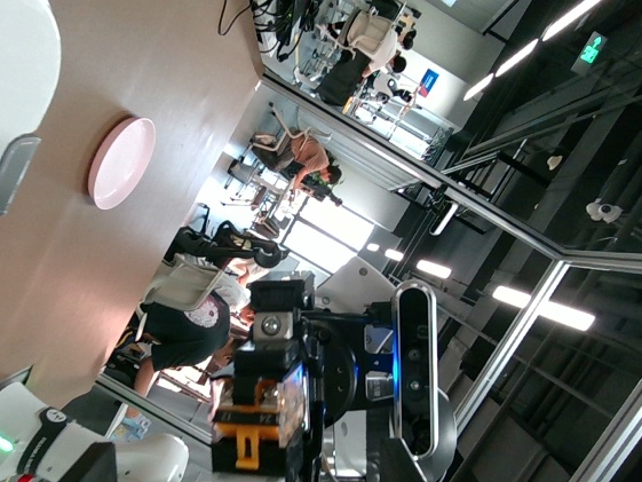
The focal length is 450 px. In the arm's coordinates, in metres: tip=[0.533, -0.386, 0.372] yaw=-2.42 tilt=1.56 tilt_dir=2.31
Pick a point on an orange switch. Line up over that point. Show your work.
Orange switch: pixel (259, 433)
Going straight down, the gripper lands at: (251, 447)
Error right in the image ≈ 0.004 m
Error up in the image ≈ -0.005 m, ignoring height (the point only appears above the landing spot because of the viewpoint)
Image right, in the arm's axes = (cos(yaw), sin(yaw)) = (cos(-2.42), sin(-2.42)) = (-0.751, -0.661)
Image up, in the arm's axes = (-sin(yaw), cos(yaw)) = (0.661, -0.751)
Move = error right × image right + error up × image up = 0.004 × (-0.751, -0.661) + (-0.005) × (0.661, -0.751) = (-0.006, 0.001) m
Target = tip + move = (0.533, -0.386) + (-0.006, 0.001) = (0.527, -0.385) m
Length of the move = √((-0.006)² + 0.001²) = 0.006 m
Already lined up (within 0.02 m)? 0.006 < 0.02, so yes
